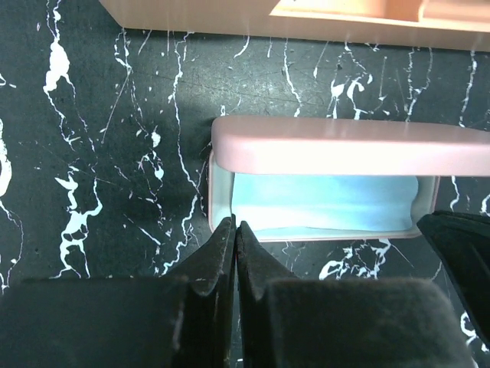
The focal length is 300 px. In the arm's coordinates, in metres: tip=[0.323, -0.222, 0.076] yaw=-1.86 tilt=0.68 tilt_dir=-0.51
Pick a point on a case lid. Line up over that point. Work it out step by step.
Case lid: at (250, 145)
Spot straight below the gripper: (222, 196)
Offset right in the image ≈ 0.003 m
Offset up in the image ≈ 0.040 m
Image right, in the arm's axes = (cos(yaw), sin(yaw)) = (cos(-1.86), sin(-1.86)) = (-0.285, -0.958)
Image up, in the arm's axes = (-sin(yaw), cos(yaw)) = (0.958, -0.285)
Move = offset right · image right + offset up · image up = 0.003 · (-0.285, -0.958) + 0.040 · (0.958, -0.285) = (0.037, -0.014) m
Target = tip + move = (0.323, -0.222) + (0.037, -0.014) = (0.360, -0.236) m
Length of the move = √(0.037² + (-0.014)²) = 0.040 m
Lined up before the move (within 0.02 m)? 0.040 ≥ 0.02, so no
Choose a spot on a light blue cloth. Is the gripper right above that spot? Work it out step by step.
Light blue cloth: at (368, 203)
Spot straight below the gripper: (222, 196)
Offset right in the image ≈ 0.107 m
Offset up in the image ≈ -0.008 m
Image right, in the arm's axes = (cos(yaw), sin(yaw)) = (cos(-1.86), sin(-1.86)) = (-0.285, -0.958)
Image up, in the arm's axes = (-sin(yaw), cos(yaw)) = (0.958, -0.285)
Move = offset right · image right + offset up · image up = 0.107 · (-0.285, -0.958) + (-0.008) · (0.958, -0.285) = (-0.038, -0.100) m
Target = tip + move = (0.323, -0.222) + (-0.038, -0.100) = (0.285, -0.322) m
Length of the move = √((-0.038)² + (-0.100)²) = 0.107 m
Lined up (within 0.02 m)? 0.107 ≥ 0.02, so no
